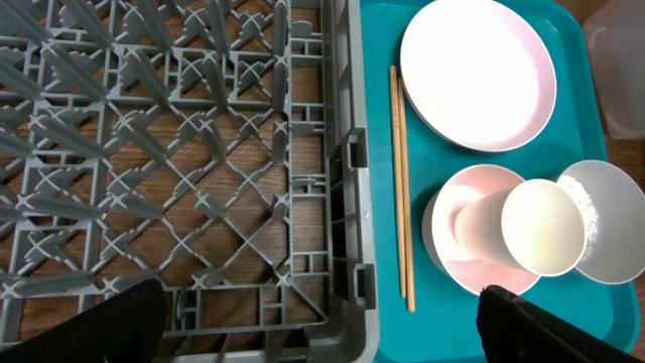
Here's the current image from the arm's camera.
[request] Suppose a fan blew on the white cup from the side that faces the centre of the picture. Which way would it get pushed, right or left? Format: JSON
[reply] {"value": "right"}
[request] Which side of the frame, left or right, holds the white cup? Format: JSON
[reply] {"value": "right"}
